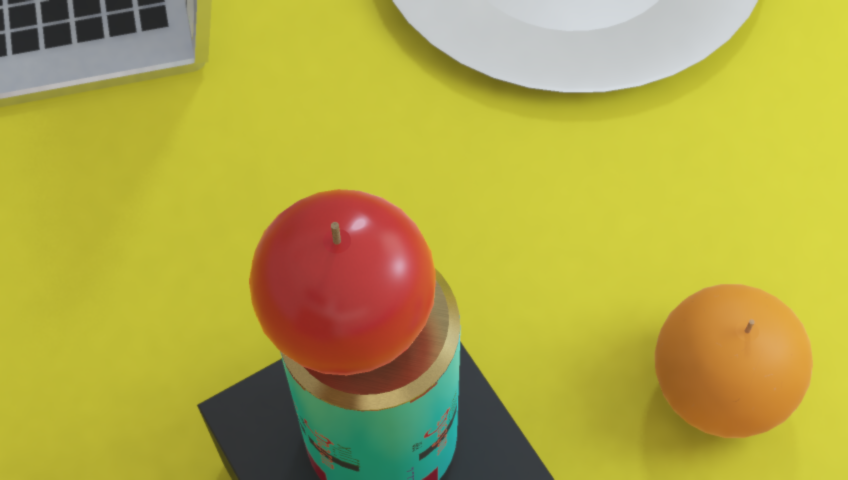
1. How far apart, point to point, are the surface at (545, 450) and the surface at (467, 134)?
19.3 centimeters
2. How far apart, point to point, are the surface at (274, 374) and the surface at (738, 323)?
21.8 centimeters
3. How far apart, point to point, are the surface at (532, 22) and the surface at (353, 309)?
40.8 centimeters
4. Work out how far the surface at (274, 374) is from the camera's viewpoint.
58.7 centimeters
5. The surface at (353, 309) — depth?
41.1 centimeters
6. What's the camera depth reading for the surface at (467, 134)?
74.7 centimeters
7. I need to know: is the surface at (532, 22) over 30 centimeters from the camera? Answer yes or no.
yes
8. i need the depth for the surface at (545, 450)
65.6 centimeters
